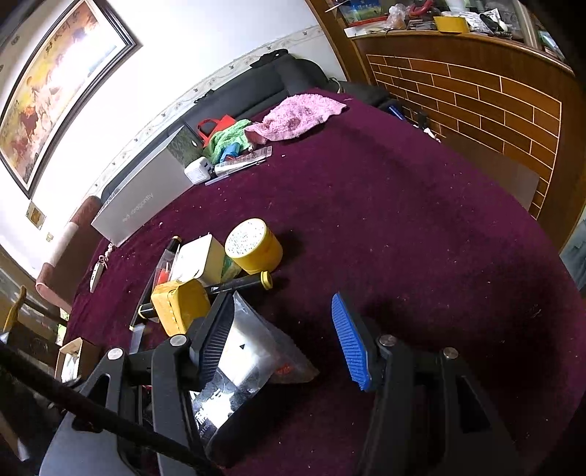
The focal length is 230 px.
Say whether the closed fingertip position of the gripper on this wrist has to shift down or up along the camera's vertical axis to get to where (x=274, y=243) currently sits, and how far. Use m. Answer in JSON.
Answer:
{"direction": "up", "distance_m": 0.035}

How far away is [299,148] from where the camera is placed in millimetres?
303

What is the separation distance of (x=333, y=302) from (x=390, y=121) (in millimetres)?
248

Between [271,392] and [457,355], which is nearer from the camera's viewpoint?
[457,355]

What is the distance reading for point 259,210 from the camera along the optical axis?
253 mm

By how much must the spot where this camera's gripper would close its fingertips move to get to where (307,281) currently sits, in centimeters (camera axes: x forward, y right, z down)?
(3.7, 1.8, -0.6)

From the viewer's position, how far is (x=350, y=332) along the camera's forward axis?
0.277 feet

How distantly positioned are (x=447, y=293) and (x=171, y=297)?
0.582 feet

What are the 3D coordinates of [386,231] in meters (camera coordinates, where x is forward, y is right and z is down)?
(0.157, 0.079, -0.007)

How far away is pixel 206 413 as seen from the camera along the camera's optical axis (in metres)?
0.090

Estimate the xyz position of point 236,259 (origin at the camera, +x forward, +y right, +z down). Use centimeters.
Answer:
(17.4, -3.5, 1.4)

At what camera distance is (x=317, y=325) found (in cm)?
14.0

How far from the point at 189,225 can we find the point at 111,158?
1683 mm

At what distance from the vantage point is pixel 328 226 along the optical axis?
0.618ft

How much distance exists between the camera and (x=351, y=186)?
0.671 feet

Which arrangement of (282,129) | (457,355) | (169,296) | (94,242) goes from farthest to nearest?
1. (94,242)
2. (282,129)
3. (169,296)
4. (457,355)

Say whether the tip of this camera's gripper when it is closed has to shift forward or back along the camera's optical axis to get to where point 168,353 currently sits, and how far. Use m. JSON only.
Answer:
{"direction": "back", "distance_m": 0.062}

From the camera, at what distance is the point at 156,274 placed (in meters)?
0.206

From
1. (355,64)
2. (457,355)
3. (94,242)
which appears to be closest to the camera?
(457,355)

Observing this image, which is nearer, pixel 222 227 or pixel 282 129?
pixel 222 227

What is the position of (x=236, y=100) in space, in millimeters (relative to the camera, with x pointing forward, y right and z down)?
(1163, -272, -851)

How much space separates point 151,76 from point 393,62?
1.469m

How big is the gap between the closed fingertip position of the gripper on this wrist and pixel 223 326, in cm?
4.3

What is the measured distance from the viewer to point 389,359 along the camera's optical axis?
0.208ft

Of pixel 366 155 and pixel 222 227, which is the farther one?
pixel 222 227

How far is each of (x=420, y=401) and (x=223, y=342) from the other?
0.108 meters

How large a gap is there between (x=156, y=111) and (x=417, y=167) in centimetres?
168.5
